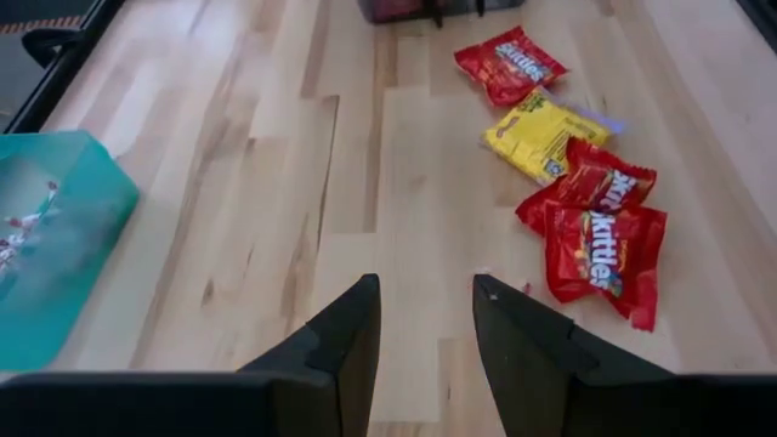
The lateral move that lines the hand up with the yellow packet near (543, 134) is 10.1 centimeters right.
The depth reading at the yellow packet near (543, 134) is 29.0 centimeters.
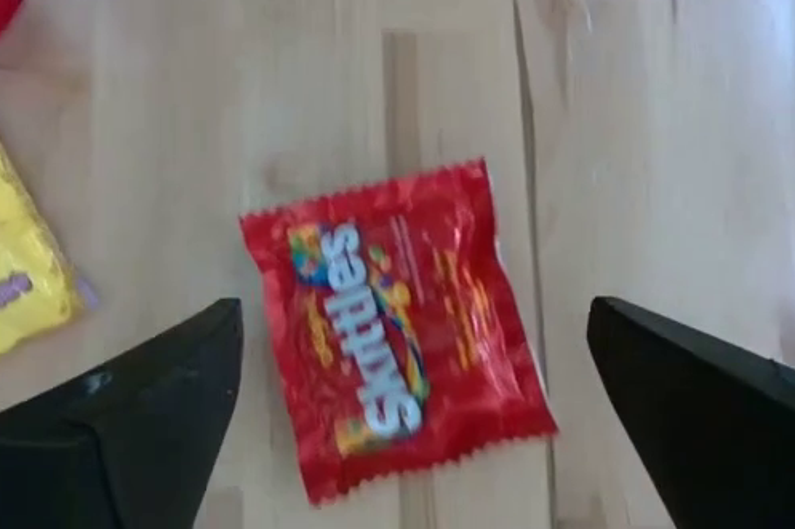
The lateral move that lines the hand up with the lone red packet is 0.7 centimeters left.
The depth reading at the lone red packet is 14.5 centimeters.
